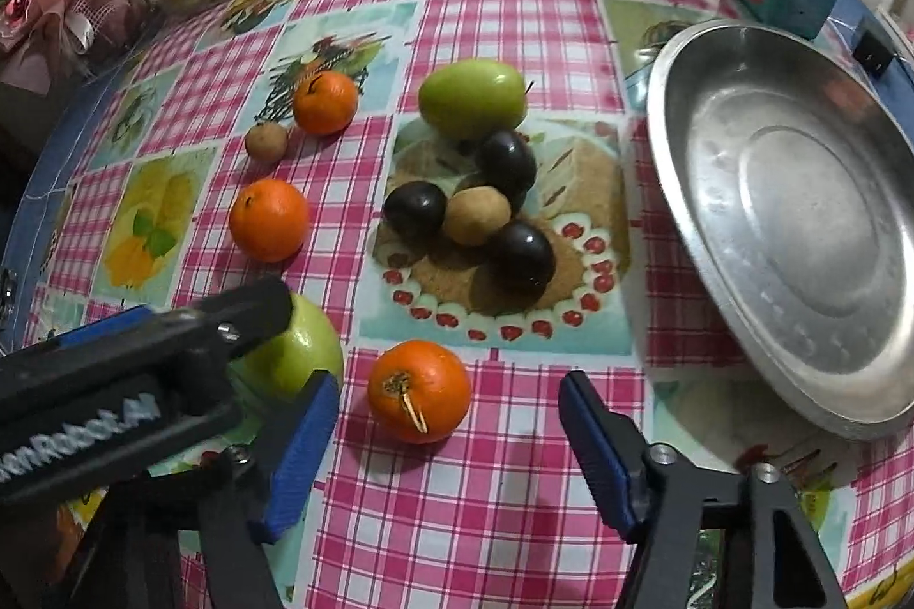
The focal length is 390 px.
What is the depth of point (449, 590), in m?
0.111
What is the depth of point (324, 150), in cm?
20.2
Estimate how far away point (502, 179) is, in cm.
15.5
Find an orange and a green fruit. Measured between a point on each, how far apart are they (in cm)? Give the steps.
Orange: at (419, 389), depth ~ 12.1 cm
Green fruit: at (296, 347), depth ~ 13.2 cm
Offset in the image plane ~ 4.6 cm
Depth offset = 13.2 - 12.1 = 1.1 cm
Distance = sqrt(offset in the image plane**2 + depth offset**2) = sqrt(4.6**2 + 1.1**2) = 4.7 cm
